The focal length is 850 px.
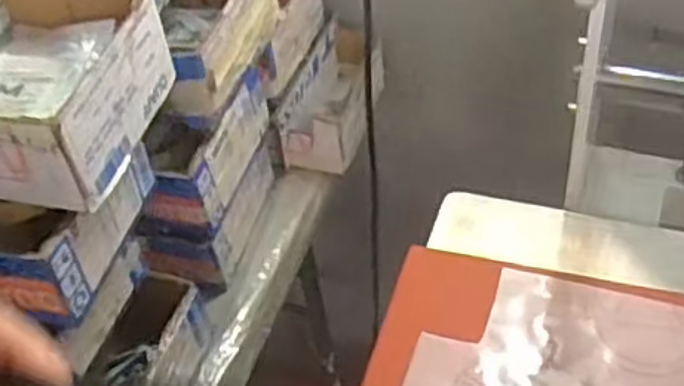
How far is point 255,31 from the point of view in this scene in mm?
807

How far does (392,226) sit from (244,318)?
26.9 cm

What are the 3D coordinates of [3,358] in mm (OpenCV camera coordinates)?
(-115, 57, 297)

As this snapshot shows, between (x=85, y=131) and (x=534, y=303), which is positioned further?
(x=534, y=303)

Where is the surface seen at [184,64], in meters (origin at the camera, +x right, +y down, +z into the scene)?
(-0.127, -0.103, 0.725)

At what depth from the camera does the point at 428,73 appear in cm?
99.4

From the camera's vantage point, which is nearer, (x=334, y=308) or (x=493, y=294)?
(x=493, y=294)

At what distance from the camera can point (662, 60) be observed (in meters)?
0.896

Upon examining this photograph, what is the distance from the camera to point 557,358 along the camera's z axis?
1.989 feet

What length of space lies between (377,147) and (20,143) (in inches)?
21.04

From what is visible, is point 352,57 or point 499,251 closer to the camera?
point 499,251

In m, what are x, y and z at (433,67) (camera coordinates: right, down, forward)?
(0.107, -0.142, 0.990)

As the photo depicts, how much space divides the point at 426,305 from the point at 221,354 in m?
0.247

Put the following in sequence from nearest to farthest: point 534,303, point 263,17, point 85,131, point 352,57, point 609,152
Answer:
point 85,131, point 534,303, point 263,17, point 609,152, point 352,57

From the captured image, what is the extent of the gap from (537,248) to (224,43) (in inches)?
12.57

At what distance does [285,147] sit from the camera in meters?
0.925

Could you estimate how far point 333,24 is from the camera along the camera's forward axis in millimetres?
1007

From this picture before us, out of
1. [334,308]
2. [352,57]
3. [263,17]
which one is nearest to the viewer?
[263,17]

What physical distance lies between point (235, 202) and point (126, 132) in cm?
23.4

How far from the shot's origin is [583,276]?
66.2cm

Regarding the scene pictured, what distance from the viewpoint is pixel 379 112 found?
3.347ft

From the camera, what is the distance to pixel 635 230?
70.7 centimetres

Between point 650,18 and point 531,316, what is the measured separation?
408 mm
